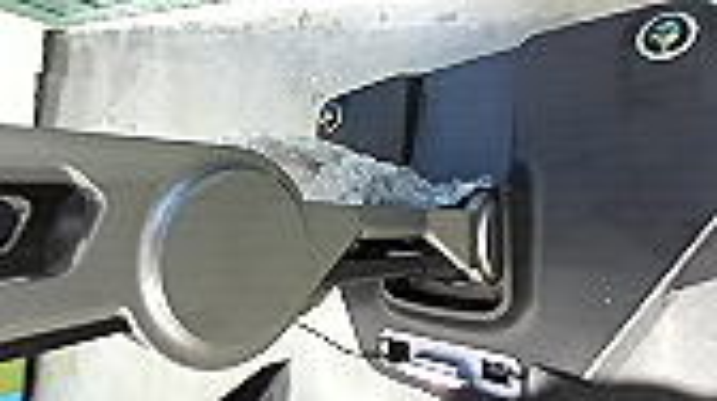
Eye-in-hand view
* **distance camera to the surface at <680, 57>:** 0.428 metres
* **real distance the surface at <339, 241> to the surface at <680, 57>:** 0.438 metres
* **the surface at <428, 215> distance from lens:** 0.427 metres
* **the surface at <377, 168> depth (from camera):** 0.497 metres
